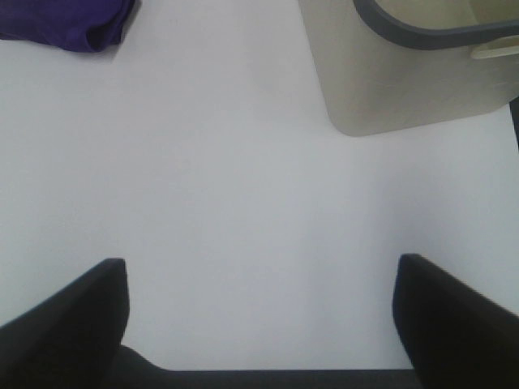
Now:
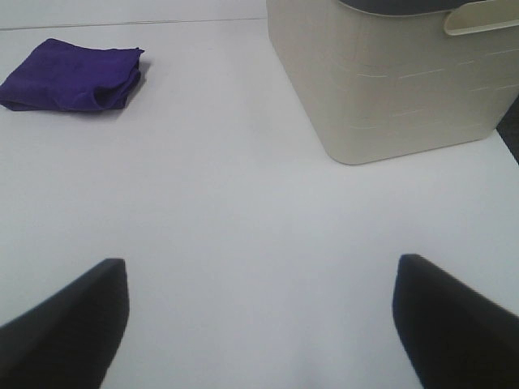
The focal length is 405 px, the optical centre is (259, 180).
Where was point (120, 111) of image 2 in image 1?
[115, 48]
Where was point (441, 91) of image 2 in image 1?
[457, 89]
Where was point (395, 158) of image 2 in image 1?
[398, 128]
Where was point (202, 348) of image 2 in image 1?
[201, 315]
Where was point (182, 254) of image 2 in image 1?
[184, 225]
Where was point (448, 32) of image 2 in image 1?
[474, 57]
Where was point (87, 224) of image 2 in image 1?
[94, 188]
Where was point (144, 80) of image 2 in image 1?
[139, 3]
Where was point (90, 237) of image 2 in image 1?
[98, 202]
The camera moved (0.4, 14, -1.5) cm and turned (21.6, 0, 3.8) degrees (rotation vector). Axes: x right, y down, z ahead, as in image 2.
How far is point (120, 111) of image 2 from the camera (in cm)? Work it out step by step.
Match in image 1: (115, 48)
Lens distortion: small
Corrected for the turn = (115, 48) rotated by (-21.6, 0, -3.8) degrees = (118, 214)
Disparity in y = 214 - 111 = 103 px
Pixels from centre = 214 - 180 = 34 px
Depth = (focal length * move down - pixels from centre * move ahead) / disparity = (405 * 14 - 34 * (-1.5)) / 103 = (5670 - (-51)) / 103 = 5721 / 103 = 55.5 cm
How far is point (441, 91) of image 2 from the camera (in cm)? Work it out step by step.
Match in image 1: (457, 89)
Lens distortion: small
Corrected for the turn = (457, 89) rotated by (-21.6, 0, -3.8) degrees = (452, 231)
Disparity in y = 231 - 91 = 140 px
Pixels from centre = 231 - 180 = 51 px
Depth = (focal length * move down - pixels from centre * move ahead) / disparity = (405 * 14 - 51 * (-1.5)) / 140 = (5670 - (-76.5)) / 140 = 5746.5 / 140 = 41.0 cm
